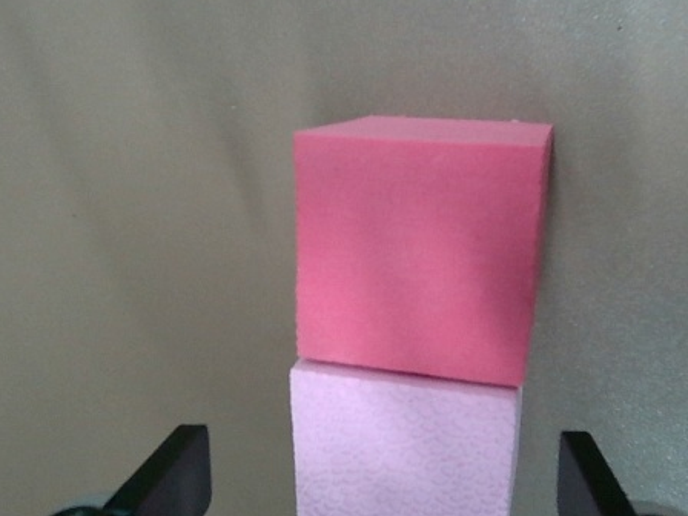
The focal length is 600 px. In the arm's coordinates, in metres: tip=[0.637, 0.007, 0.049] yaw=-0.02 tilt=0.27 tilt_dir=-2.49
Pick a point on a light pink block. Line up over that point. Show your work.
Light pink block: pixel (407, 476)
Where the gripper would land: (385, 460)
Offset right in the picture ≈ 0.007 m
Offset up in the picture ≈ 0.000 m
Picture right, in the arm's axes = (cos(yaw), sin(yaw)) = (cos(-0.02), sin(-0.02)) = (1.000, -0.020)
Picture up, in the arm's axes = (-sin(yaw), cos(yaw)) = (0.020, 1.000)
Move = offset right * picture right + offset up * picture up = 0.007 * (1.000, -0.020) + 0.000 * (0.020, 1.000) = (0.007, 0.000) m
Target = tip + move = (0.637, 0.007) + (0.007, 0.000) = (0.644, 0.007) m
Distance to move = sqrt(0.007^2 + 0.000^2) = 0.007 m
Lined up before moving (within 0.02 m)? 0.007 < 0.02, so yes
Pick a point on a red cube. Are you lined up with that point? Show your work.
Red cube: pixel (421, 243)
Where the gripper would land: (385, 460)
Offset right in the picture ≈ 0.012 m
Offset up in the picture ≈ 0.064 m
Picture right, in the arm's axes = (cos(yaw), sin(yaw)) = (cos(-0.02), sin(-0.02)) = (1.000, -0.020)
Picture up, in the arm's axes = (-sin(yaw), cos(yaw)) = (0.020, 1.000)
Move = offset right * picture right + offset up * picture up = 0.012 * (1.000, -0.020) + 0.064 * (0.020, 1.000) = (0.013, 0.064) m
Target = tip + move = (0.637, 0.007) + (0.013, 0.064) = (0.650, 0.071) m
Distance to move = sqrt(0.013^2 + 0.064^2) = 0.065 m
Lined up (within 0.02 m)? 0.065 >= 0.02, so no
